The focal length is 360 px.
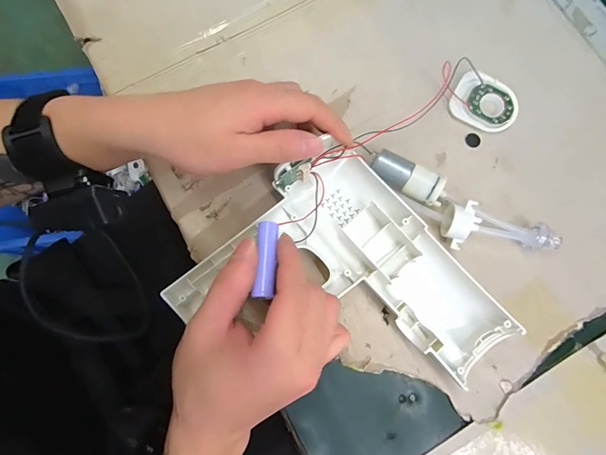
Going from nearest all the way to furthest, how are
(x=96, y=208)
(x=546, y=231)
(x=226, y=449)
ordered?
(x=226, y=449)
(x=96, y=208)
(x=546, y=231)

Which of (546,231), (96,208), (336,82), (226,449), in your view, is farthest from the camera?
(336,82)

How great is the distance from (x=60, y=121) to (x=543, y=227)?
0.366m

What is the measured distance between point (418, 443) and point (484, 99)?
29.3 cm

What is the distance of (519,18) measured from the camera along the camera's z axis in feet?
1.162

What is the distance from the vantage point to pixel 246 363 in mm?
197

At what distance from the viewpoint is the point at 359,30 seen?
33.7 centimetres

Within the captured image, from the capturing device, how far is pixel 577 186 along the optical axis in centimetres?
32.0

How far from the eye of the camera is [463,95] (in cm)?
32.7

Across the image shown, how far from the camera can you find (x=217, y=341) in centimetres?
20.4

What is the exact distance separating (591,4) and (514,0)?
0.074 meters

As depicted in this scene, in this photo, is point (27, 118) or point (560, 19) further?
point (560, 19)

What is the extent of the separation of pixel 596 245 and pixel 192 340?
33.6cm

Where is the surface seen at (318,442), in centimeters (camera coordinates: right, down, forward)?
(1.2, 16.3, 27.6)

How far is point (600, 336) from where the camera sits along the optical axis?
11.73 inches

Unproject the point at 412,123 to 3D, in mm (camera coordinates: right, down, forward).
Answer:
(94, -89, 311)

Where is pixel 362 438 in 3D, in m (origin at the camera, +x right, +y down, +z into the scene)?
(0.045, 0.162, 0.280)

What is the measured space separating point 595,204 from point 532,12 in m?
0.196

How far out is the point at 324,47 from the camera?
0.332m

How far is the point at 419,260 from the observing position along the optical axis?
290 mm

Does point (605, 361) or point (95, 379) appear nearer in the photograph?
point (605, 361)

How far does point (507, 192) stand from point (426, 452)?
223mm
